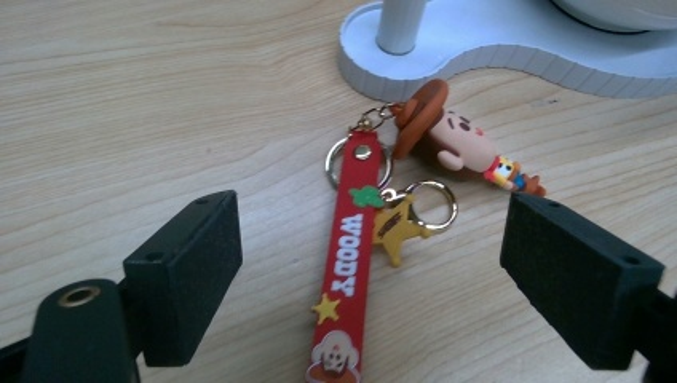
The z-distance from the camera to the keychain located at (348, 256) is 13.2 centimeters.
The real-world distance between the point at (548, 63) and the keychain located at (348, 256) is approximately 15.3 centimeters.
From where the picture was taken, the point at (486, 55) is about 18.5 centimeters away.
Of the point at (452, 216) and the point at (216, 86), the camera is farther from the point at (216, 86).
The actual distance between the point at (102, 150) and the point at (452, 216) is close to 15.9 centimeters.
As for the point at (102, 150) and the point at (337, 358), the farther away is the point at (102, 150).
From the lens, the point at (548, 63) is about 18.4 centimeters away.
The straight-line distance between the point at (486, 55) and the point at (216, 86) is 14.3 centimeters.
